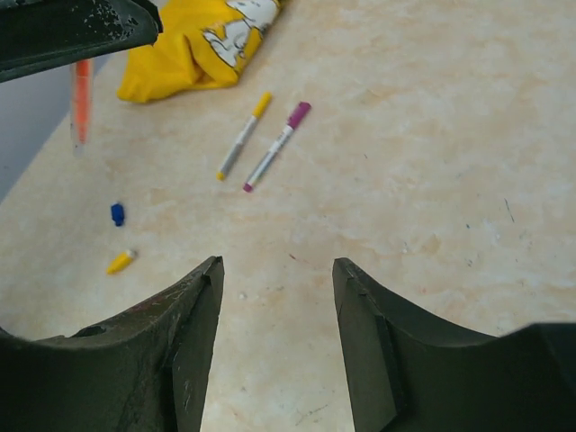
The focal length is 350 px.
- If my eyes are on the purple pen at (302,108) and I'm where the camera is, should I glance right or left to spot the orange pen at (83,69)?
= left
- Is a rightward sweep from the image centre the one that risks meeting the orange pen at (83,69)?
= no
- Comparing closeness to the camera, which of these claims is a mistake: the orange pen at (83,69) is nearer or the yellow-ended pen at (232,155) is nearer?
= the yellow-ended pen is nearer
- If someone wrongly assumed the yellow-ended pen at (232,155) and the orange pen at (83,69) were equally far from the camera, would they overestimate or underestimate how big the yellow-ended pen at (232,155) is compared with the orange pen at (83,69)?
= underestimate
